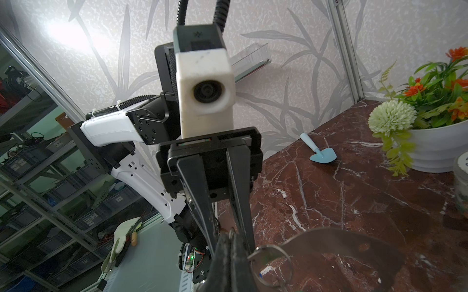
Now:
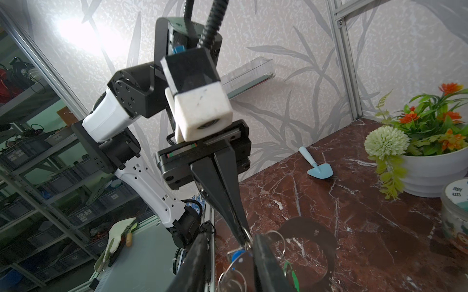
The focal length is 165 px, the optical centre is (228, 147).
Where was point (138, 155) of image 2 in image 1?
[133, 153]
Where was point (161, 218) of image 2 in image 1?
[162, 213]
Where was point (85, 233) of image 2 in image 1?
[93, 237]
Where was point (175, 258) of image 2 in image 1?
[181, 254]
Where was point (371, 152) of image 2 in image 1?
[376, 129]
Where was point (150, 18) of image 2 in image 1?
[139, 11]
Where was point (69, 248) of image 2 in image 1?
[78, 253]
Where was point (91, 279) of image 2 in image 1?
[99, 280]
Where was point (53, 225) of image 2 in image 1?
[61, 231]
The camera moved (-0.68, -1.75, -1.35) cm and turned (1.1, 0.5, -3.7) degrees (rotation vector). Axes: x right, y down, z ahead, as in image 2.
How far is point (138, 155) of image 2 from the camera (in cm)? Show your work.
Match in image 1: (133, 153)
Lens distortion: small
With the camera's turn undone = (133, 153) rotated by (-1.1, -0.5, 3.7) degrees = (131, 150)
Disparity in x = 131 - 138 = -7 px, too small to triangulate
Depth by eye ~ 43.4 cm
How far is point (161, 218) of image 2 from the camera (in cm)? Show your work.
Match in image 1: (162, 213)
Lens distortion: small
With the camera's turn undone = (162, 213) rotated by (-1.1, -0.5, 3.7) degrees = (156, 212)
Disparity in y = 212 - 218 = -6 px, too small to triangulate
Depth by eye ~ 44.3 cm
